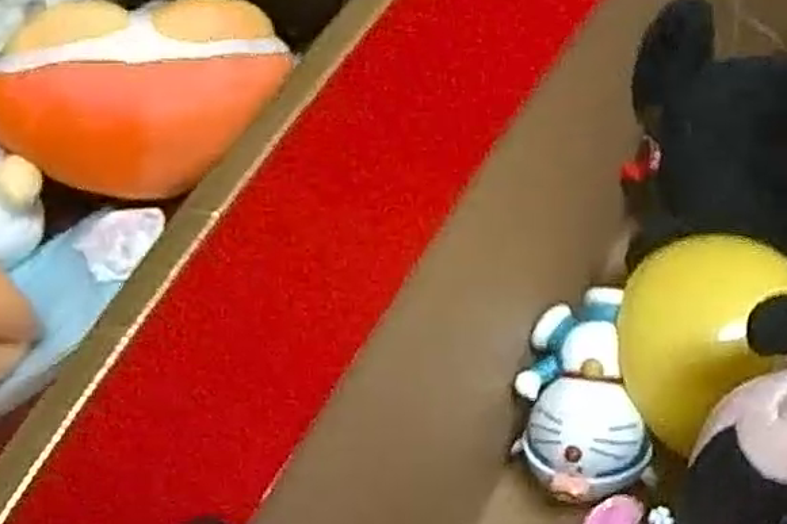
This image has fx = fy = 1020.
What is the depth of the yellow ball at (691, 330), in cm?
41.9
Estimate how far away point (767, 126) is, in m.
0.443
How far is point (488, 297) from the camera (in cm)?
37.2
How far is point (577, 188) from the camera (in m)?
0.434
